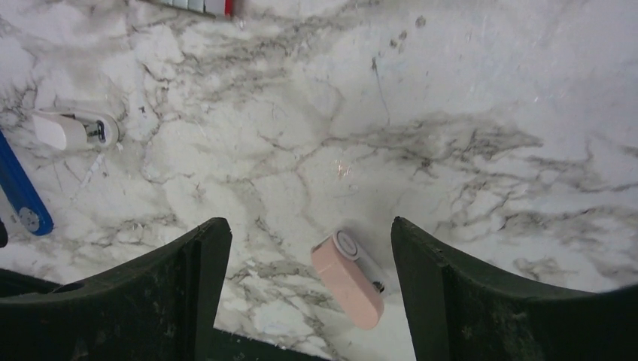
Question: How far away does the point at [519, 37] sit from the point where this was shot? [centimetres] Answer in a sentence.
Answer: In camera coordinates, the point at [519, 37] has a depth of 17.9 cm.

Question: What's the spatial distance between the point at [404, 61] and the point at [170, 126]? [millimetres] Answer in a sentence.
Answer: The actual distance between the point at [404, 61] and the point at [170, 126] is close to 189 mm.

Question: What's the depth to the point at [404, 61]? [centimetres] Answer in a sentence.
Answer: The point at [404, 61] sits 20.1 cm from the camera.

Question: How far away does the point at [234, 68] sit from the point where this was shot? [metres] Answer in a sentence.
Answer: Looking through the camera, the point at [234, 68] is about 0.235 m away.

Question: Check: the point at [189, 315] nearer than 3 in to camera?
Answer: No

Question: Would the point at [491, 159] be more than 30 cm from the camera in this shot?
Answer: No

